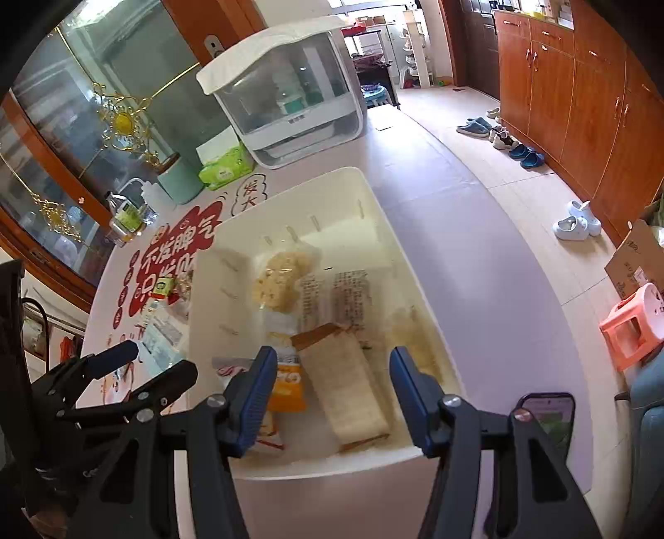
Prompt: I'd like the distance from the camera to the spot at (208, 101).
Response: roughly 48.4 centimeters

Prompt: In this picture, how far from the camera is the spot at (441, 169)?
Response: roughly 36.7 centimeters

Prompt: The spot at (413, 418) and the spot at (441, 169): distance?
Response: roughly 41.0 centimeters

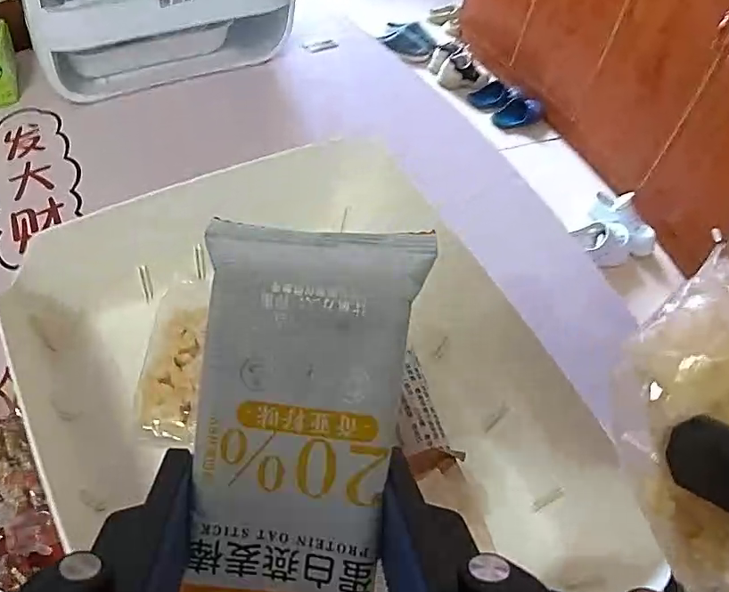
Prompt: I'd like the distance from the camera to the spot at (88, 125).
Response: roughly 43.4 centimeters

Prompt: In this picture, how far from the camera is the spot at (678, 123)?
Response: roughly 142.2 centimeters

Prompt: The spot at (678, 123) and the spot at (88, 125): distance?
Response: roughly 161.2 centimeters

